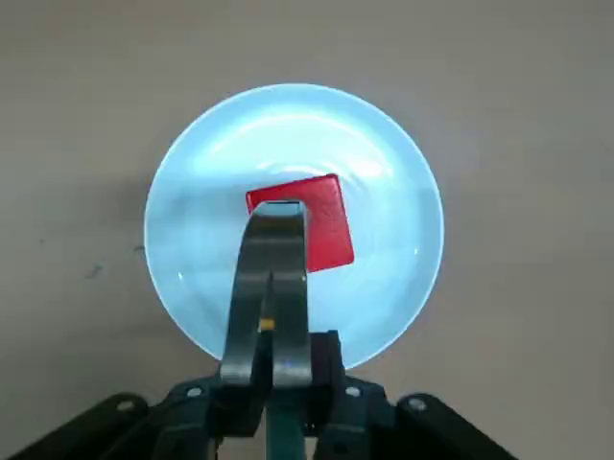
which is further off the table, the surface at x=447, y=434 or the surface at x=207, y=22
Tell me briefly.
The surface at x=447, y=434 is higher.
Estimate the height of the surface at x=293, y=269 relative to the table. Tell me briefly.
Its height is 13.1 cm.
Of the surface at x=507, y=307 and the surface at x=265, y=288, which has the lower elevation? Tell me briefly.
It's the surface at x=507, y=307.
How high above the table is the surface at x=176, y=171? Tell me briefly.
It's 1.5 cm up.
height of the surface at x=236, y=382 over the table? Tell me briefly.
It's 15.4 cm up.
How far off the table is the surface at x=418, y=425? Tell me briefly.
Its height is 17.0 cm.
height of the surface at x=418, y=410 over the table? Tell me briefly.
Its height is 16.6 cm.
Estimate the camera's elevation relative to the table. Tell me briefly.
The camera is at 25.4 cm.
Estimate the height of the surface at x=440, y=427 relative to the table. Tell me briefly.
Its height is 17.3 cm.
